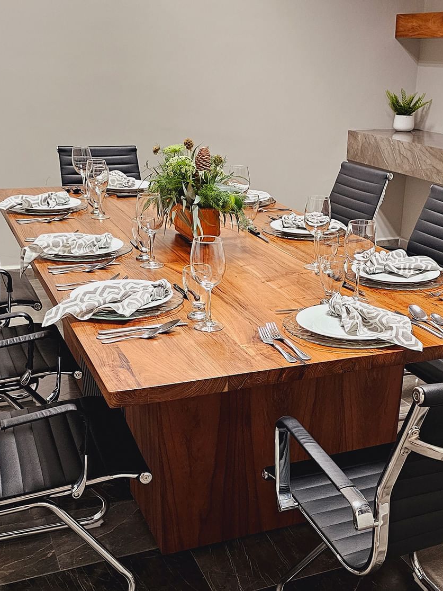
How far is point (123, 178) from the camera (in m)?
3.66
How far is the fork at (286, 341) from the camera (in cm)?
180.7
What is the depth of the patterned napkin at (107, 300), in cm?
194.9
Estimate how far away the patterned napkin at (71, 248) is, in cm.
245.9
